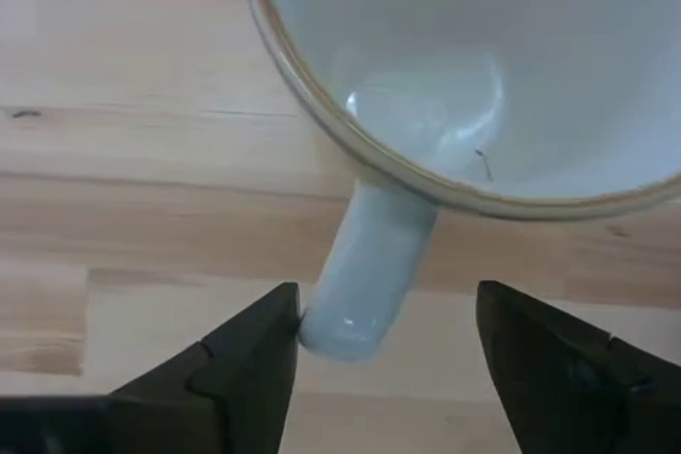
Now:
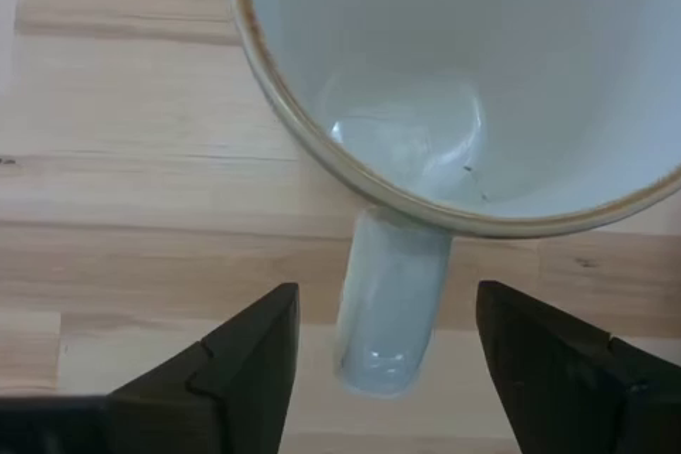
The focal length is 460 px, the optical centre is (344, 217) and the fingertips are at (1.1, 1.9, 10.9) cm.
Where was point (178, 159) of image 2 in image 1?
[198, 114]
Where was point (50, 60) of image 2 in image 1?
[71, 9]
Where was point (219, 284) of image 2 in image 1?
[242, 243]
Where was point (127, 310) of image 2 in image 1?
[151, 266]
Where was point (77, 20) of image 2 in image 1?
out of view
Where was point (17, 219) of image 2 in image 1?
[41, 172]
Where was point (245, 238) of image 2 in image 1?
[268, 197]
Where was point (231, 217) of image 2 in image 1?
[253, 175]
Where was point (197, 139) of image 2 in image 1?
[216, 95]
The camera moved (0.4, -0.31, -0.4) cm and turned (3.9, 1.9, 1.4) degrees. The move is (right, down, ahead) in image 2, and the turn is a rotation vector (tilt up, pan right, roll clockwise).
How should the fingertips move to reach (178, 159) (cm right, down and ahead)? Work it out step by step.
Same point in image 1: (198, 114)
Lens distortion: small, but the shift is too small to rely on once the turn is undone
Depth ~ 18.7 cm
Right of the camera = (x - centre x) * depth / focal length = (178 - 344) * 18.7 / 460 = -6.7 cm
Down from the camera = (y - centre y) * depth / focal length = (159 - 217) * 18.7 / 460 = -2.4 cm
Offset = (right, down, depth) - fingertips = (-6.7, -2.4, 18.7) - (1.1, 1.9, 10.9) = (-7.8, -4.3, 7.8) cm
Would the fingertips close on that exact spot? no
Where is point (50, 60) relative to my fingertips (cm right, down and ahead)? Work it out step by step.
Same point in image 1: (71, 9)
Lens distortion: small
With the camera's turn undone = (71, 9) rotated by (-3.9, -1.9, -1.4) degrees = (53, 49)
Shift in y = 49 - 60 = -11 px
Pixels from centre = 49 - 217 = -168 px
Depth = (focal length * move down - pixels from centre * move ahead) / shift = (460 * (-0.31) - (-168) * (-0.4)) / (-11) = (-142.6 - 67.2) / (-11) = -209.8 / (-11) = 19.1 cm
Right of the camera ~ -12.4 cm
Down from the camera ~ -6.6 cm
Offset = (right, down, depth) - fingertips = (-12.4, -6.6, 19.1) - (1.1, 1.9, 10.9) = (-13.5, -8.5, 8.2) cm
Would the fingertips close on that exact spot? no
